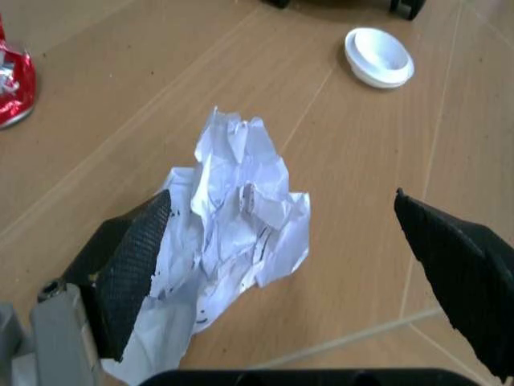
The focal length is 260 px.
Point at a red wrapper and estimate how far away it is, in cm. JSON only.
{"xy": [12, 88], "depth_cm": 24.5}
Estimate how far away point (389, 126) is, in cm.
32.4
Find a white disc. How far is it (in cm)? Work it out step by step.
Location: (378, 59)
Opposite edges: (379, 29), (379, 88)
Apparent size = 88 - 29 = 59 px
Actual size ≈ 7.7 cm
Distance = focal length × actual size / apparent size = 260 × 7.7 / 59 = 33.9 cm
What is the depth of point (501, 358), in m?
0.07
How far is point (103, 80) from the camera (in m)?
0.29
